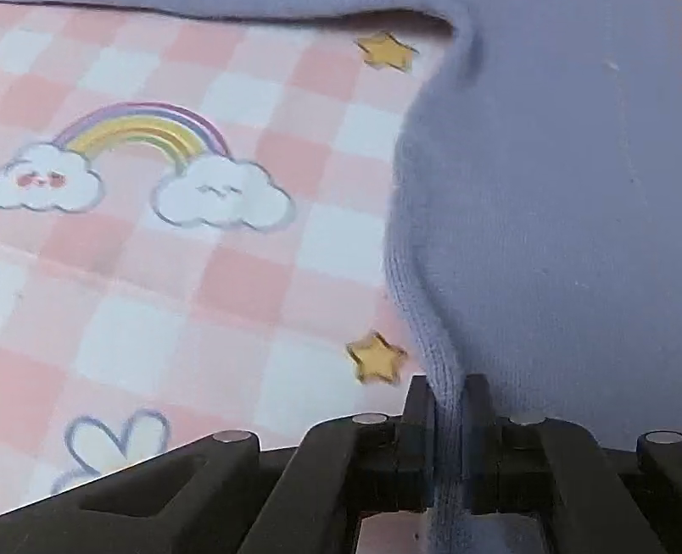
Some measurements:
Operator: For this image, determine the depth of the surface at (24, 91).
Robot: 8.4 in.
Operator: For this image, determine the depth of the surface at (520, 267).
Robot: 7.5 in.
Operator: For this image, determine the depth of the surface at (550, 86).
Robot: 9.8 in.
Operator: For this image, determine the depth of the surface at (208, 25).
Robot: 9.8 in.
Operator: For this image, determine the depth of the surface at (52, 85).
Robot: 8.6 in.
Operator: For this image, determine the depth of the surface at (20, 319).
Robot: 6.5 in.
